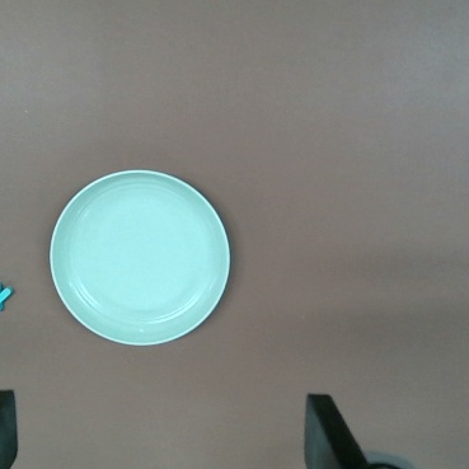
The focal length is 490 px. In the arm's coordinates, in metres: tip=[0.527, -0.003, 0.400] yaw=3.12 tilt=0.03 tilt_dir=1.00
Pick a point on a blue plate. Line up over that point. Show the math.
Blue plate: pixel (139, 243)
Where the gripper would land: (189, 229)
Offset right in the picture ≈ -0.059 m
Offset up in the picture ≈ -0.016 m
Picture right, in the arm's axes = (cos(yaw), sin(yaw)) = (cos(3.12), sin(3.12)) = (-1.000, 0.022)
Picture up, in the arm's axes = (-sin(yaw), cos(yaw)) = (-0.022, -1.000)
Move = offset right * picture right + offset up * picture up = -0.059 * (-1.000, 0.022) + (-0.016) * (-0.022, -1.000) = (0.059, 0.015) m
Goal = tip + move = (0.527, -0.003) + (0.059, 0.015) = (0.586, 0.012) m
Length of the move = sqrt(0.059^2 + 0.015^2) = 0.061 m
Lined up to begin with (within 0.02 m)? 0.061 >= 0.02, so no
